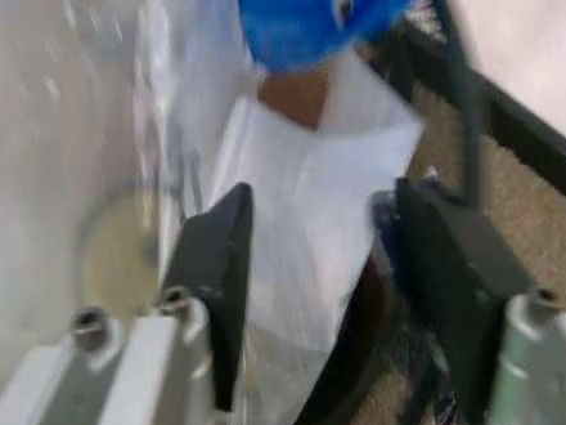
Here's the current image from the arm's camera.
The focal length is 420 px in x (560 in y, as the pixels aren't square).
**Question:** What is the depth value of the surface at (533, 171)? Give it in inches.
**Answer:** About 16.2 inches

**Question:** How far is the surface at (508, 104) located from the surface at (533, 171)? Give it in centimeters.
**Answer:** About 6.8 centimeters

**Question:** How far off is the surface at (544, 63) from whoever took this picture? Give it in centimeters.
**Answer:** About 33.7 centimeters

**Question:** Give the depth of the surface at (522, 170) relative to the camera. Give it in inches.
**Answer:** About 16.3 inches

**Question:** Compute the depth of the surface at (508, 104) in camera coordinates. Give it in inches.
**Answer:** About 14.9 inches

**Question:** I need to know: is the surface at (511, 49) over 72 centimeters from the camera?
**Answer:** No

